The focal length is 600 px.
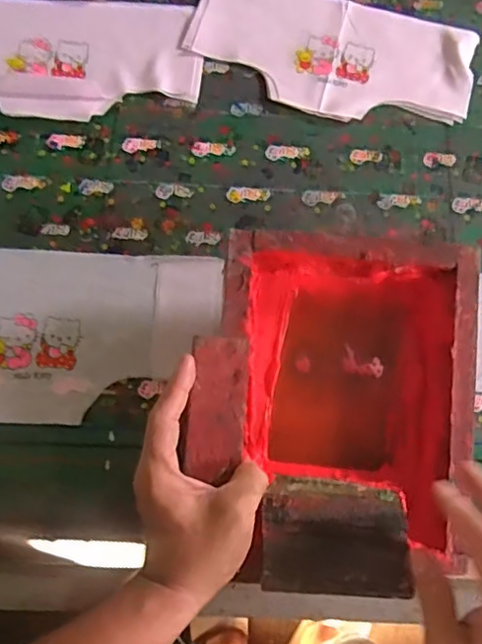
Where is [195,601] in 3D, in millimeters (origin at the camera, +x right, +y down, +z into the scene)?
(-31, 193, 410)

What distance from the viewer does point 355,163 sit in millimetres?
621

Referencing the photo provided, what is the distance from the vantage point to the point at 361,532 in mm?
460

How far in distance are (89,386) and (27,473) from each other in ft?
0.322

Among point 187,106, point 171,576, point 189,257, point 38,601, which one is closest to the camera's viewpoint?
point 171,576

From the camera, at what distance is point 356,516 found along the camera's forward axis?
470 millimetres

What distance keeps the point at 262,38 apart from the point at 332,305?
13.26 inches

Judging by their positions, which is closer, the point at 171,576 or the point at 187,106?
the point at 171,576

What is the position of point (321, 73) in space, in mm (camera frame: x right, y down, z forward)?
(88, -271, 651)

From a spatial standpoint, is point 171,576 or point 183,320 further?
point 183,320

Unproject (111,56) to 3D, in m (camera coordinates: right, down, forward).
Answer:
(-0.141, -0.289, 0.653)

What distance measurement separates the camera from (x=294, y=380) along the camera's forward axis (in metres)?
0.517

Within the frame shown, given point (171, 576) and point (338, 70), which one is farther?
point (338, 70)

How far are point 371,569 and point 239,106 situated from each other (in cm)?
47.2

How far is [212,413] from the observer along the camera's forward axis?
0.443 meters

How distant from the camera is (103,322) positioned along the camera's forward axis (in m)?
0.562

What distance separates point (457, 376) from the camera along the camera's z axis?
48.4 centimetres

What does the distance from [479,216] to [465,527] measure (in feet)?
1.112

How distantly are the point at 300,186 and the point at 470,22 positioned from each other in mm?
296

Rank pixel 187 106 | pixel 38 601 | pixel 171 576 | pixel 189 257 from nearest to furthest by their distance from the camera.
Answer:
pixel 171 576, pixel 38 601, pixel 189 257, pixel 187 106

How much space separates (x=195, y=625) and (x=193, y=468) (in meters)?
0.991

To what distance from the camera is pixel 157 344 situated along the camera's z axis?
0.558 meters

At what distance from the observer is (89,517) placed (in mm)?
531
